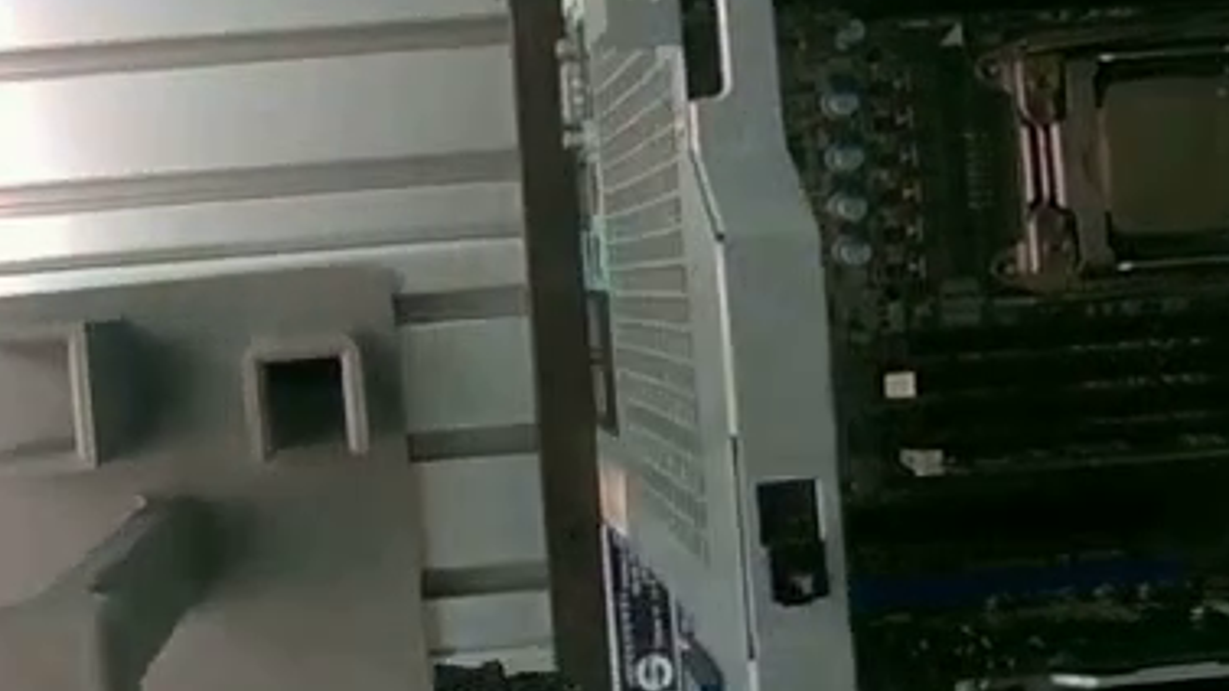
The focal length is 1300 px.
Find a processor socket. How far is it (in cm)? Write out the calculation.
Position in the image: (1168, 151)
Edges: (1151, 30), (1168, 274)
Span in pixels = sqrt((1168 - 1151)^2 + (274 - 30)^2) = 245 px
Actual span ≈ 6.8 cm
Distance = focal length * actual span / span in pixels = 1300 * 6.8 / 245 = 36.1 cm
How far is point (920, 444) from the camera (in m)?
0.354
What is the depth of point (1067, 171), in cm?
35.6
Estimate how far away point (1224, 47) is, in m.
0.359
